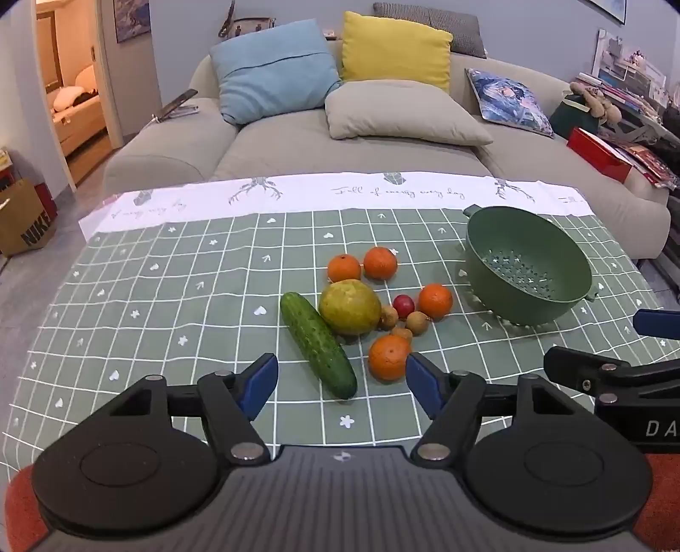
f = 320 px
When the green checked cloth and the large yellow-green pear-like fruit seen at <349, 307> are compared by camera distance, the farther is the green checked cloth.
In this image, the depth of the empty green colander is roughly 44.7 centimetres.
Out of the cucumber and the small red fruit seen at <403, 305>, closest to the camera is the cucumber.
